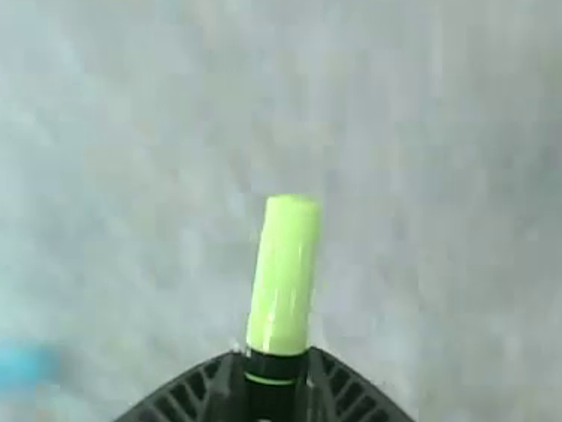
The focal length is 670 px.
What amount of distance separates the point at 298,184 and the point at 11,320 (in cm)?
13.0

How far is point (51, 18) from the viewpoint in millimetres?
285

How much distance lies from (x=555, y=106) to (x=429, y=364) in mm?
94

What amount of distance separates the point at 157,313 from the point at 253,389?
5.38 inches

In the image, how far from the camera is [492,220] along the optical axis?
223 millimetres

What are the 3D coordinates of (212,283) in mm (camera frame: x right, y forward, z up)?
(-25, 251, -27)

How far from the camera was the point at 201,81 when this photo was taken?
26.2 cm

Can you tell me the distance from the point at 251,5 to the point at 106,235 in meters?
0.103

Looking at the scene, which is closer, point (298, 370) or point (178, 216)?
point (298, 370)

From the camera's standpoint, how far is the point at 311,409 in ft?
0.388

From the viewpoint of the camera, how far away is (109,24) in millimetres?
277

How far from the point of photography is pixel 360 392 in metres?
0.119

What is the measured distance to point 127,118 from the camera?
27.0cm

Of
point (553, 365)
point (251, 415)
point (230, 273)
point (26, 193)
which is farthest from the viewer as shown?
point (26, 193)

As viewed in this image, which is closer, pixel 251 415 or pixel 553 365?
pixel 251 415

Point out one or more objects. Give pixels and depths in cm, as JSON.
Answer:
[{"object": "marker", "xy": [283, 270], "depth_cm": 13.3}]

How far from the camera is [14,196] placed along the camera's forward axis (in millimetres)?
282

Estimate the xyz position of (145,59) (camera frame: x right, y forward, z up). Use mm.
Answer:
(-52, 271, 58)
